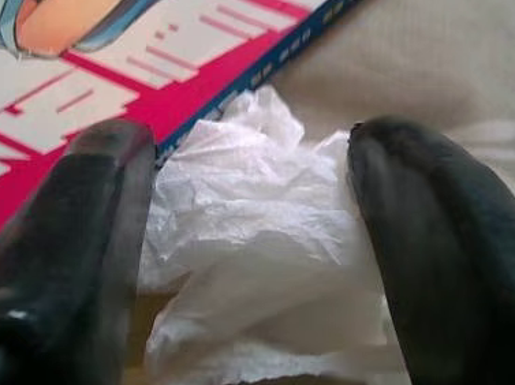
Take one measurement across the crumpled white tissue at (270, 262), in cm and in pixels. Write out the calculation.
Real size ≈ 5.9 cm
Edges: (259, 89), (278, 377)
Size in pixels = √((278 − 259)² + (377 − 89)²) = 289 px
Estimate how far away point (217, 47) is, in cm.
11.7
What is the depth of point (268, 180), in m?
0.113
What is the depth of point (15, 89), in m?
0.114
